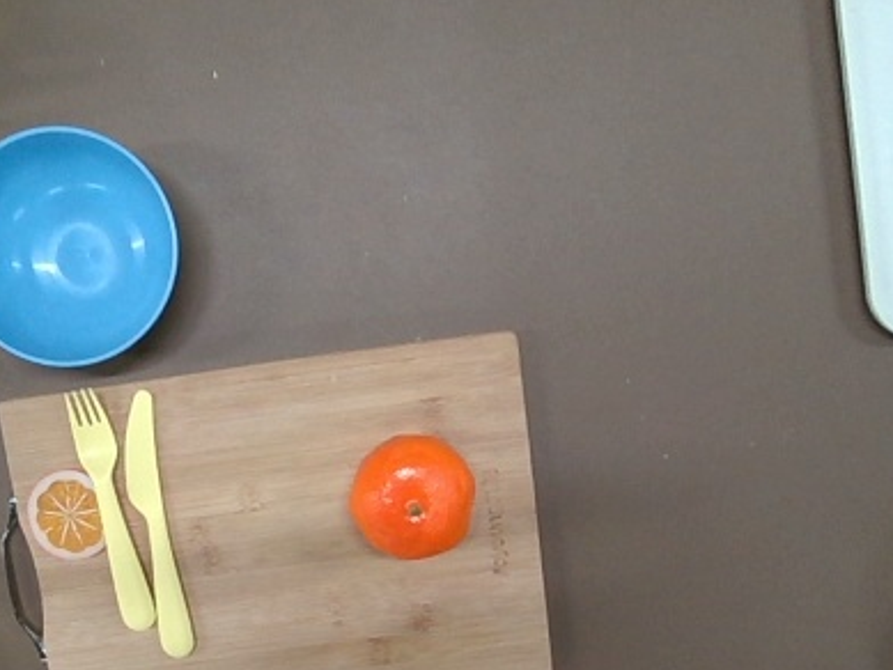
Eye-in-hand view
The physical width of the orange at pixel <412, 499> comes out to 7 cm.
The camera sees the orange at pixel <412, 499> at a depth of 50 cm.
